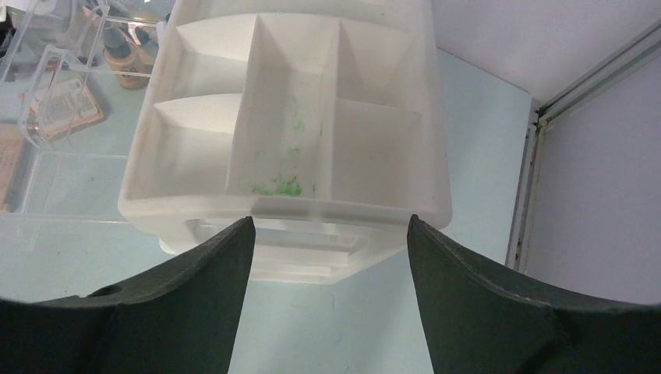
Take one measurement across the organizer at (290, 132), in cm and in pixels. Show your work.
Physical size: about 17.1 cm
Edge pixels: (133, 141), (443, 141)
Apparent size = 443 - 133 = 310 px
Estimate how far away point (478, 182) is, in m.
0.508
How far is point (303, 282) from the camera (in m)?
0.390
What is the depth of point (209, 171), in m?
0.204
